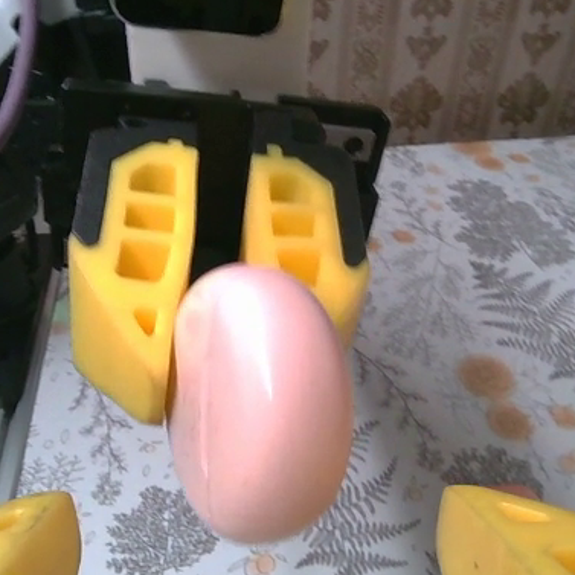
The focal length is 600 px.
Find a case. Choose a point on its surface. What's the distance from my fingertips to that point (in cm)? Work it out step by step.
Where the fingertips would meet: at (259, 517), depth ≈ 9.3 cm
Case: at (260, 398), depth ≈ 9.3 cm
Ahead = object depth - fingertip depth = 9.3 - 9.3 = 0.0 cm
Right of the fingertips ≈ 0.0 cm
Down from the fingertips ≈ -1.9 cm
Total distance = √(ahead² + right² + down²) = √(0.0² + 0.0² + (-1.9)²) = 1.9 cm
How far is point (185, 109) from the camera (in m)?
0.16
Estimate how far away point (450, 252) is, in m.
0.54
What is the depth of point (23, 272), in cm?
45.4
